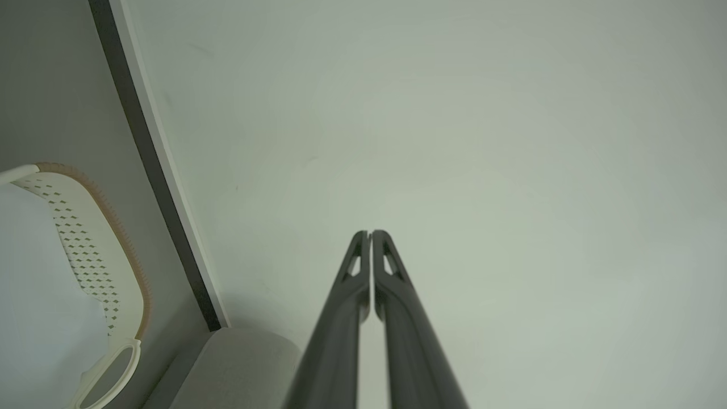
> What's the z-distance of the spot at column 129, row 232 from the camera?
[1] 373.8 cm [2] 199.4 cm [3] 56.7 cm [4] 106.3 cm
3
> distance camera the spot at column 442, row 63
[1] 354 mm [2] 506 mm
2
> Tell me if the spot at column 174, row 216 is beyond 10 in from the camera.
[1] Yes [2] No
1
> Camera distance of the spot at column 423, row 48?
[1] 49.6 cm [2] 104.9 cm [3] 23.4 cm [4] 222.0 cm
1
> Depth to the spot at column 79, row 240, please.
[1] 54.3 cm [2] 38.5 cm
2
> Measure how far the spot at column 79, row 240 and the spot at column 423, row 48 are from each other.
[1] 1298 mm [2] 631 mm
2
